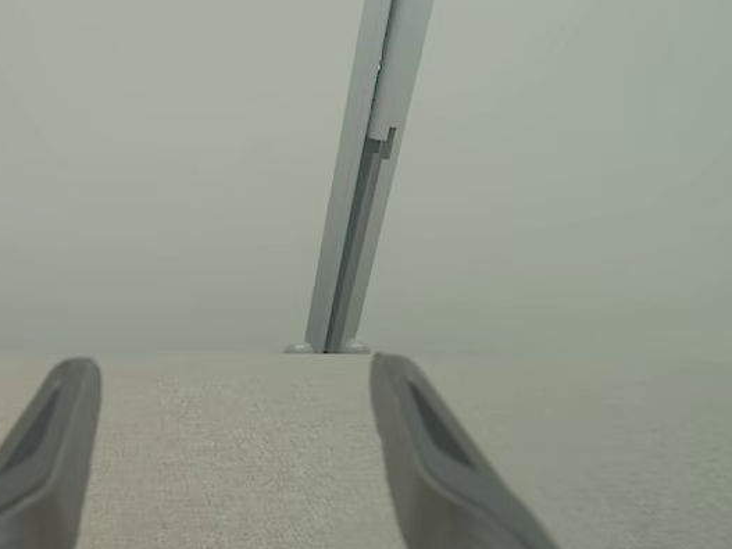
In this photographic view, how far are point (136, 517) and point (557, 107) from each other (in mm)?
710

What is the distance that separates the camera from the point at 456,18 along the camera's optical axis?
0.773 m

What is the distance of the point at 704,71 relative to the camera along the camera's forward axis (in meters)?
0.901

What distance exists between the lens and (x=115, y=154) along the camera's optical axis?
2.218 feet

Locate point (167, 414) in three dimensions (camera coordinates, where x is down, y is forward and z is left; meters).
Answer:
(0.083, 0.391, 0.116)

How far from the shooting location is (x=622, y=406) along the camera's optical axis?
535 millimetres

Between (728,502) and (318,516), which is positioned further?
(728,502)

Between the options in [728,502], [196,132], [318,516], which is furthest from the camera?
[196,132]

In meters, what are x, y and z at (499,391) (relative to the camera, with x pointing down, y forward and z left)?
(0.084, 0.514, -0.092)

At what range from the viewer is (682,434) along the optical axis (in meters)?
0.505

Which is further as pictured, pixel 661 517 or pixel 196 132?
pixel 196 132

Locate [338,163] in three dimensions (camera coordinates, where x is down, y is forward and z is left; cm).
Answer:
(-12.2, 77.7, 3.3)

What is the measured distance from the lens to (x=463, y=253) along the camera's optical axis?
34.95 inches

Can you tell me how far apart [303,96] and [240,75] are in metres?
0.071

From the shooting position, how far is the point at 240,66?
69.5 centimetres

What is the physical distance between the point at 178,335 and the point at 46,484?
0.721m

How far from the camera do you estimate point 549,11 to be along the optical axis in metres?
0.805

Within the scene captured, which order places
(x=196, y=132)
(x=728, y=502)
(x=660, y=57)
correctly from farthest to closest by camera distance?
(x=660, y=57), (x=196, y=132), (x=728, y=502)

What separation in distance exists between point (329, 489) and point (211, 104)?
1.534 ft

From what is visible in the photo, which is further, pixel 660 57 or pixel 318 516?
pixel 660 57

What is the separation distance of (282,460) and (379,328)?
1.719ft

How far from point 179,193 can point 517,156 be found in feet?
1.321

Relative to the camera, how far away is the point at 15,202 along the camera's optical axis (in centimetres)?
65.2
